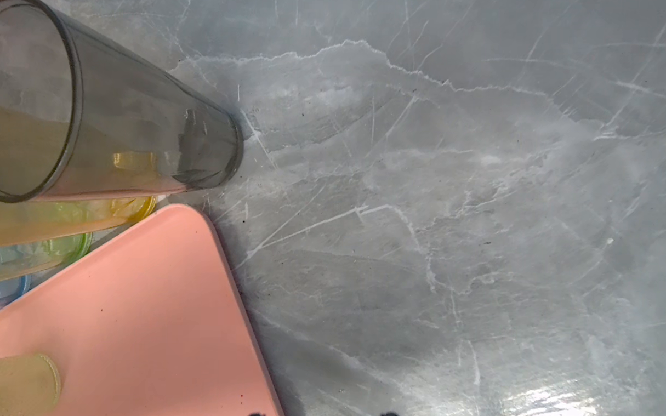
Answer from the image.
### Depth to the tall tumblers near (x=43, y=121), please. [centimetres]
The camera is 20.3cm from the tall tumblers near (x=43, y=121).

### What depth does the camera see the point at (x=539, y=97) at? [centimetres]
21.8cm.

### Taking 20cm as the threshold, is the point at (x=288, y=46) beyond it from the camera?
yes

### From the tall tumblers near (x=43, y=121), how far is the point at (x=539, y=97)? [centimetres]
Somewhere around 27.9cm.

